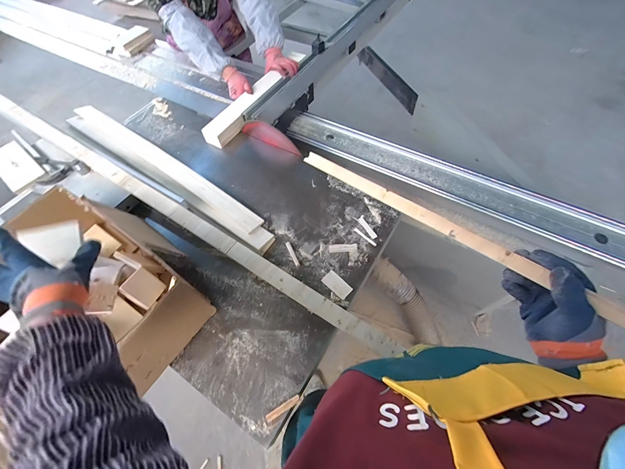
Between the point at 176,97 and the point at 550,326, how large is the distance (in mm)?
1315

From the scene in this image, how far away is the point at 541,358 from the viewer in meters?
0.36

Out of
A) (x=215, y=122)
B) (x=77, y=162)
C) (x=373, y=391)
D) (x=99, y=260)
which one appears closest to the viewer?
(x=373, y=391)

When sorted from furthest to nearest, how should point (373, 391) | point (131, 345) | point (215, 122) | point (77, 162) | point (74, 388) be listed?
1. point (215, 122)
2. point (77, 162)
3. point (131, 345)
4. point (74, 388)
5. point (373, 391)

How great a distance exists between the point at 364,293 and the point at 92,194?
1190 mm

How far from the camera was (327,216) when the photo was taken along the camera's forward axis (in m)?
0.75

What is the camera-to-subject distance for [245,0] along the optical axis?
40.48 inches

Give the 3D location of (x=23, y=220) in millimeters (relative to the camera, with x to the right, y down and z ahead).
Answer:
(-642, -31, 610)

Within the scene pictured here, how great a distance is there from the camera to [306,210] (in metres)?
0.76

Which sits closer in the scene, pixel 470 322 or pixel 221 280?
pixel 221 280

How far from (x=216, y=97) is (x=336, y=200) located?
0.71m

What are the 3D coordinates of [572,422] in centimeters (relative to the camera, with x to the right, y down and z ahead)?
(18.5, 13.4, 19.6)

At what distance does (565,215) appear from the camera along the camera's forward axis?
0.81 metres

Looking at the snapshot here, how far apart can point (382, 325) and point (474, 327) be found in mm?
446

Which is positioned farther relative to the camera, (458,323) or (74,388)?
(458,323)

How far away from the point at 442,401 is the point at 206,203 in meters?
0.71

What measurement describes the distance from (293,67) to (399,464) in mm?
1134

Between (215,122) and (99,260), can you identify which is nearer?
(99,260)

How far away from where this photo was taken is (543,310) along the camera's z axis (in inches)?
14.63

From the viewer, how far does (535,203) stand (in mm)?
835

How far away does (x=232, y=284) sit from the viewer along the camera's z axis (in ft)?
2.19

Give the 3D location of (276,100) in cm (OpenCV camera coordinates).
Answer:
(-13.1, -48.1, 98.3)

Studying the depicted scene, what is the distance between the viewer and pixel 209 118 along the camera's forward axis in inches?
39.95
